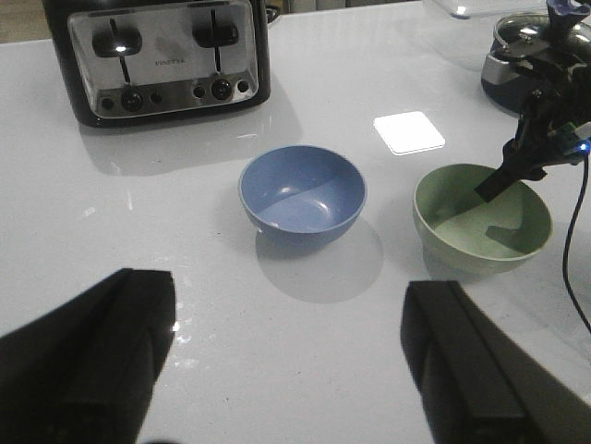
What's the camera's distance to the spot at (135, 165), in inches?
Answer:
22.6 in
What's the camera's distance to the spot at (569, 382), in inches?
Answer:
15.4 in
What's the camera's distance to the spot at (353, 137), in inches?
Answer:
24.8 in
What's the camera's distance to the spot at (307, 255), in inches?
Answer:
18.9 in
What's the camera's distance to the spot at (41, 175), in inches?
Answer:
21.9 in
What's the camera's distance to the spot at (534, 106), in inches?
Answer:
16.4 in
